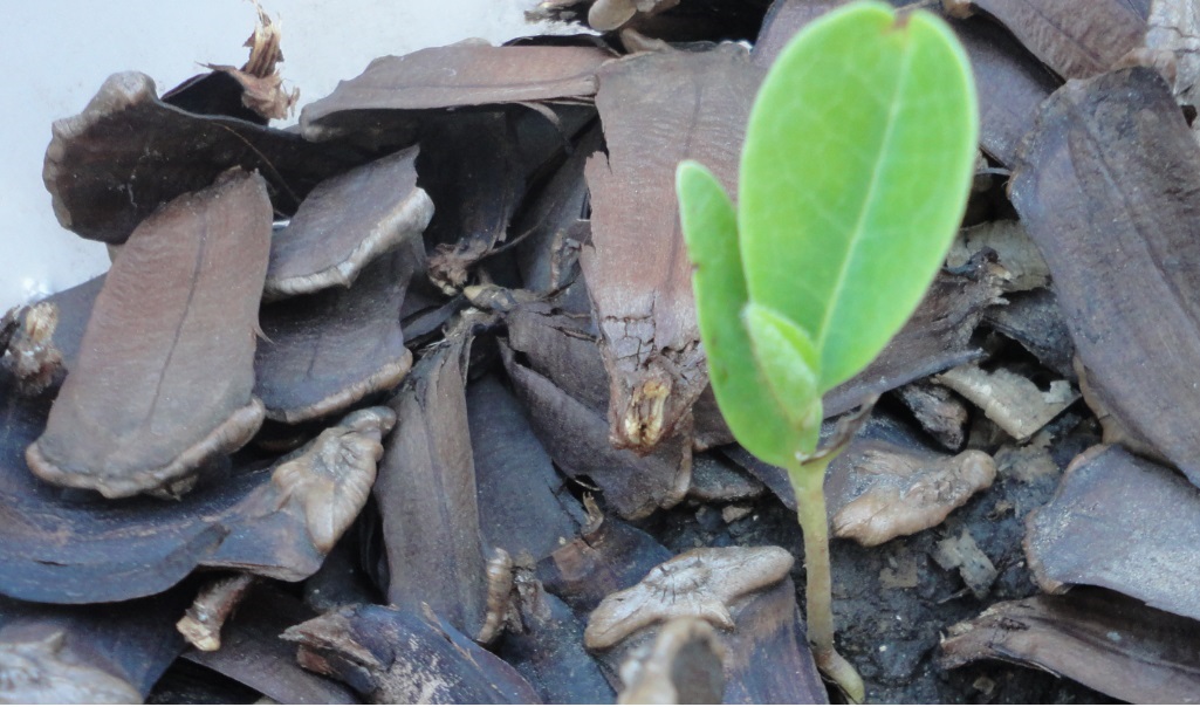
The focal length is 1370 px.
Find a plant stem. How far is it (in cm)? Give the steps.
Location: (821, 575)
Endpoints: (804, 462), (850, 700)
Apparent size = √((850 - 804)² + (700 - 462)²) = 242 px
Physical size ≈ 1.9 cm
Depth = focal length · physical size / apparent size = 1370 · 1.9 / 242 = 10.8 cm
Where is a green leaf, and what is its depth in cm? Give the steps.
Location: (726, 317)
Endpoints: (687, 163), (767, 461)
Apparent size = √((767 - 687)² + (461 - 163)²) = 309 px
Physical size ≈ 2.0 cm
Depth = focal length · physical size / apparent size = 1370 · 2.0 / 309 = 8.9 cm
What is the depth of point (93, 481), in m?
0.12
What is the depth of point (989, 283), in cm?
12.7
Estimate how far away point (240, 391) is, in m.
0.12
